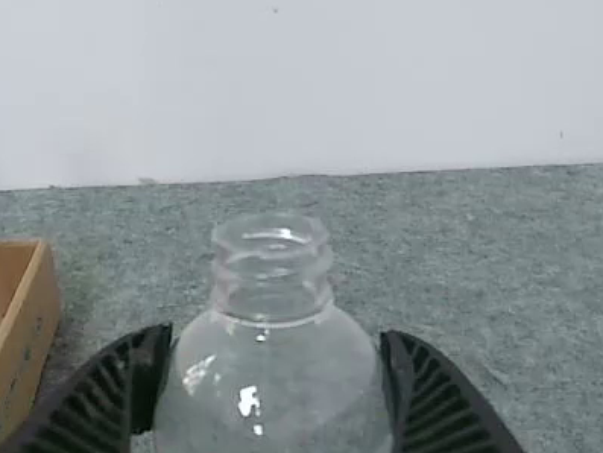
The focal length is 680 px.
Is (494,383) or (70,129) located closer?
(494,383)

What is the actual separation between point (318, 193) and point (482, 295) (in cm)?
14.8

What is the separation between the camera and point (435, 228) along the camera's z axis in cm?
46.2

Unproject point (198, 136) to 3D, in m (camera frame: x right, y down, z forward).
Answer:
(-0.075, -0.066, 0.496)

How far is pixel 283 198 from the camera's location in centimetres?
49.3

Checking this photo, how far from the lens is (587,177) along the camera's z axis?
525 millimetres

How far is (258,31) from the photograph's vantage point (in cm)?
46.0

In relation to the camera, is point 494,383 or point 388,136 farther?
point 388,136

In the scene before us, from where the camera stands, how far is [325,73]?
482 millimetres

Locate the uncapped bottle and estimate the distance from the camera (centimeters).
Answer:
(274, 295), 11.6 centimeters

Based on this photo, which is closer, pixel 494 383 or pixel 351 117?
pixel 494 383

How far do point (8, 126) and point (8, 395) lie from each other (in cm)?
23.4

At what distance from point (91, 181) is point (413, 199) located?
23.7 cm

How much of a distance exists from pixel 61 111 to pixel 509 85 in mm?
323

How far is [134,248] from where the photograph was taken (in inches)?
17.40

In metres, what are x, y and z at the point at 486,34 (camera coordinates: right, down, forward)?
(0.131, -0.136, 0.481)

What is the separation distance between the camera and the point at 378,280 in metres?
0.416

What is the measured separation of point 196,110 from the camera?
1.591 ft
